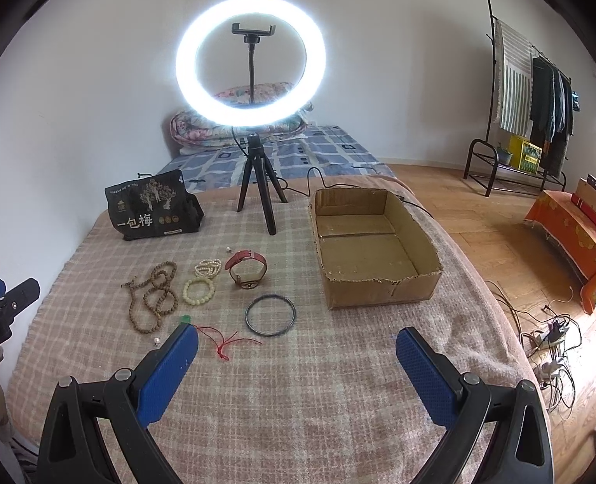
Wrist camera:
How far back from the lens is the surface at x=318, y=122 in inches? 62.1 in.
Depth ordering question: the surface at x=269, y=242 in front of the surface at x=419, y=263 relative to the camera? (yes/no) No.
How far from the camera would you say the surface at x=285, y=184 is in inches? 26.0 in.
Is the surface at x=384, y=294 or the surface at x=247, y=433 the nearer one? The surface at x=247, y=433.
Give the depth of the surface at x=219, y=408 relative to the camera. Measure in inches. 8.3 in.
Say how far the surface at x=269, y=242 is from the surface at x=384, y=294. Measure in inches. 9.5 in.
